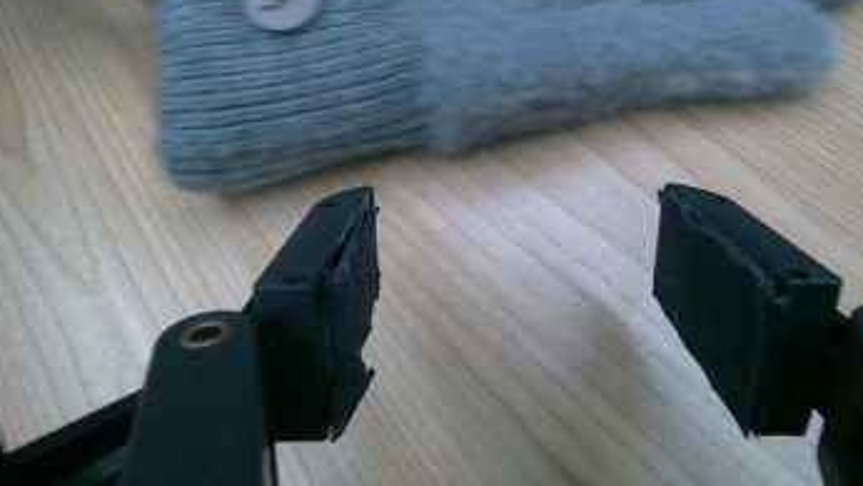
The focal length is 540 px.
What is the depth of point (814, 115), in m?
0.146
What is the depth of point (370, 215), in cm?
9.1
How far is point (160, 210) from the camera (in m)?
0.138
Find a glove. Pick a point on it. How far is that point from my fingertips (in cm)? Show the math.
Where the fingertips would meet: at (513, 218), depth ≈ 11.2 cm
Glove: at (447, 18), depth ≈ 12.9 cm
Forward = object depth − fingertip depth = 12.9 − 11.2 = 1.7 cm
Right of the fingertips ≈ -1.4 cm
Down from the fingertips ≈ -4.7 cm
Total distance = √(forward² + right² + down²) = √(1.7² + (-1.4)² + (-4.7)²) = 5.2 cm
